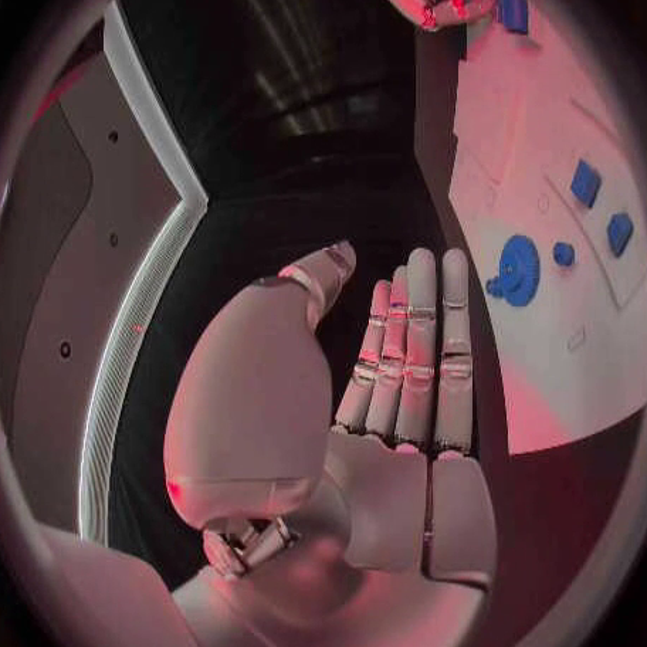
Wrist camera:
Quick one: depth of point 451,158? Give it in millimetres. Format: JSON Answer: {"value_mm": 290}
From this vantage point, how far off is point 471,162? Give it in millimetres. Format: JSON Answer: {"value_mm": 210}
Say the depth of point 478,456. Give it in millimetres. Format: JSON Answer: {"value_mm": 215}
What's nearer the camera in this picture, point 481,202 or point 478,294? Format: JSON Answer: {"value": "point 481,202"}
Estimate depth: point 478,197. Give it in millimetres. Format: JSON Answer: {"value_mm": 212}
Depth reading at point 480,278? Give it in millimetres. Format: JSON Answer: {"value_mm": 241}
